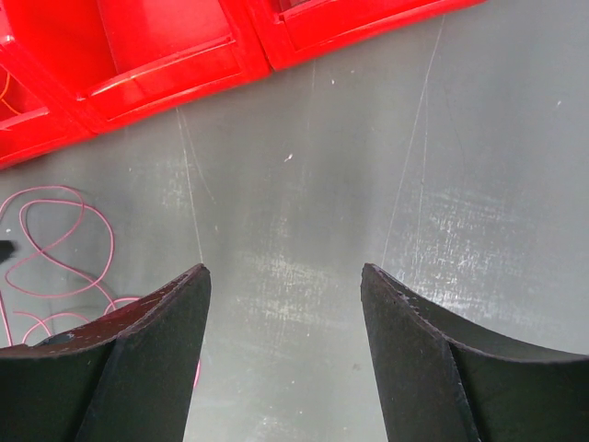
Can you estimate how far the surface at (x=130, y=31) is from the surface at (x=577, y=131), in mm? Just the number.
289
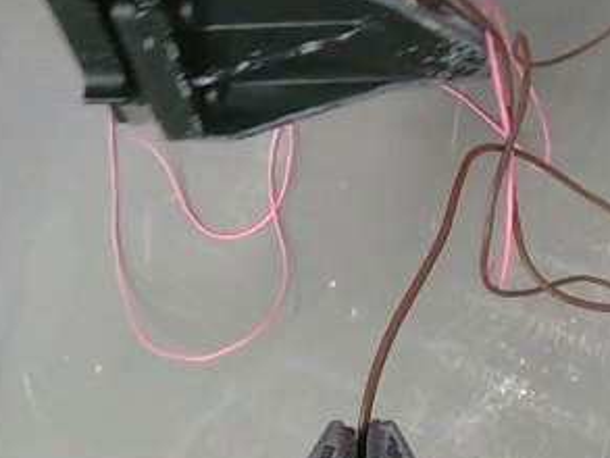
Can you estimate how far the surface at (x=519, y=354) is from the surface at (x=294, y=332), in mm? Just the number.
106
